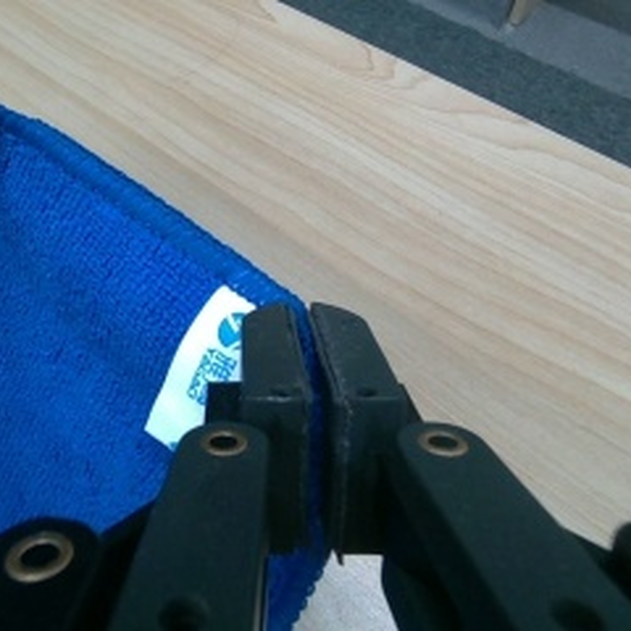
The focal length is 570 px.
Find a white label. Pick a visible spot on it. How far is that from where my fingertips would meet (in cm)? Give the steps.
Where the fingertips would meet: pixel (293, 348), depth ≈ 11.2 cm
White label: pixel (209, 353), depth ≈ 9.6 cm
Forward = object depth - fingertip depth = 9.6 - 11.2 = -1.6 cm
Right of the fingertips ≈ -1.5 cm
Down from the fingertips ≈ 0.0 cm
Straight-line distance = sqrt(forward^2 + right^2 + down^2) = sqrt((-1.6)^2 + (-1.5)^2 + 0.0^2) = 2.2 cm
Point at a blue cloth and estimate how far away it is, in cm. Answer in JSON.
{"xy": [38, 282], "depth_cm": 13.4}
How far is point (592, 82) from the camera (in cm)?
116.2
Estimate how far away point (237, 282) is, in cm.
9.9
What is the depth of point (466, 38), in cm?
126.0
